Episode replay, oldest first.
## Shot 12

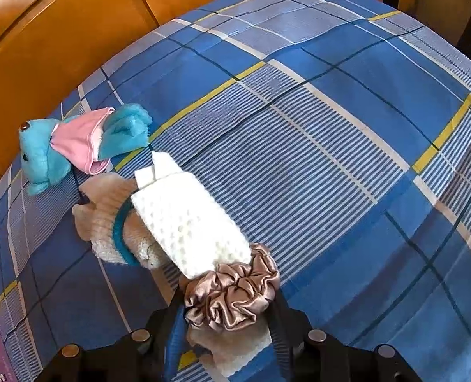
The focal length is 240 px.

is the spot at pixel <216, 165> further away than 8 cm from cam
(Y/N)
Y
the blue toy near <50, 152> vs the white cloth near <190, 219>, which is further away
the blue toy
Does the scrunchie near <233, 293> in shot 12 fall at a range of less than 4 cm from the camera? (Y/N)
N
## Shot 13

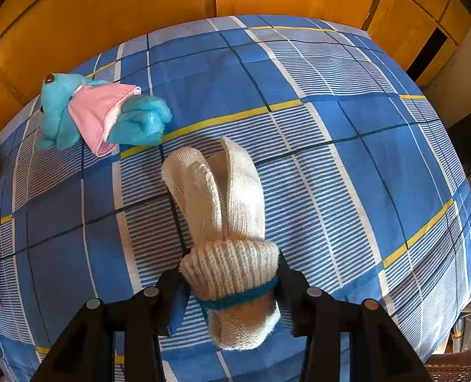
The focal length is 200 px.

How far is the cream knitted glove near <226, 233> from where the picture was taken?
9.4 cm
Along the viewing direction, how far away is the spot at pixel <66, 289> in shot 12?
14.9 cm
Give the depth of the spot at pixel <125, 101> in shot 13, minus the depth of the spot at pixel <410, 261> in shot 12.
2.5 cm
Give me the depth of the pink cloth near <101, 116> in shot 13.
12.2 cm
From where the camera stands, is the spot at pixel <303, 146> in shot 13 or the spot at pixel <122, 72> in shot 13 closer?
the spot at pixel <303, 146> in shot 13
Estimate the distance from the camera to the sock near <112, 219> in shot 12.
11.3 cm
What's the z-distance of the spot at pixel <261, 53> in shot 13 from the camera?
18.6 cm
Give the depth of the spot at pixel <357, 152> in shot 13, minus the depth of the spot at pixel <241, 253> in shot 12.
5.0 cm
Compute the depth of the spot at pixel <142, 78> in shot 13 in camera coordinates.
17.2 cm
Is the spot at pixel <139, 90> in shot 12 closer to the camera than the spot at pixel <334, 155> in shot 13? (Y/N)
N
